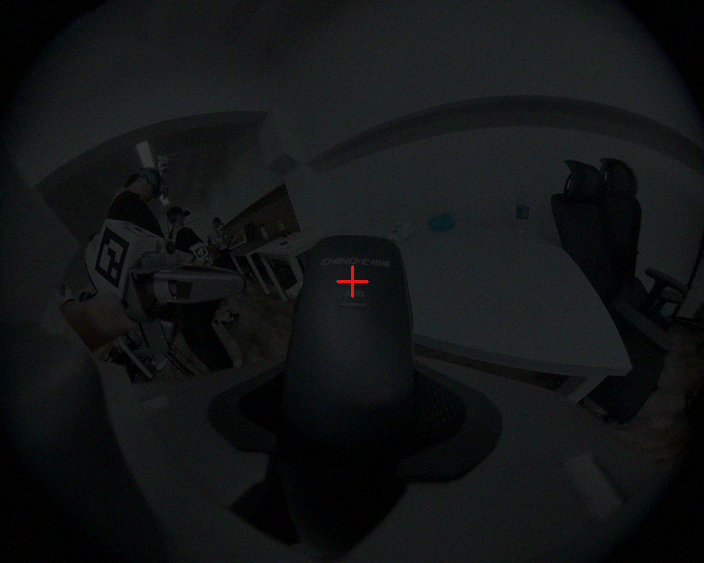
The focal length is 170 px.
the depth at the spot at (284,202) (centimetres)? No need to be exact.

~219 cm

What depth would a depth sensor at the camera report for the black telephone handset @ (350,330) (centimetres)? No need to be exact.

~8 cm

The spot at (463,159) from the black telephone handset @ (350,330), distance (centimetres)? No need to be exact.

~129 cm

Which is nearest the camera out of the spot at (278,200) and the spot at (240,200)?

the spot at (278,200)

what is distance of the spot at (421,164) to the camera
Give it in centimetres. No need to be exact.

~99 cm

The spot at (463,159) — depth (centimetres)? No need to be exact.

~81 cm

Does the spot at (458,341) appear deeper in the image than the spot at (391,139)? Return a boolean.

false

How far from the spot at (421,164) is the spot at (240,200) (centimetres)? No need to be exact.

~334 cm

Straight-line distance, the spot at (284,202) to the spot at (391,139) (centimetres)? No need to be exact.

~174 cm

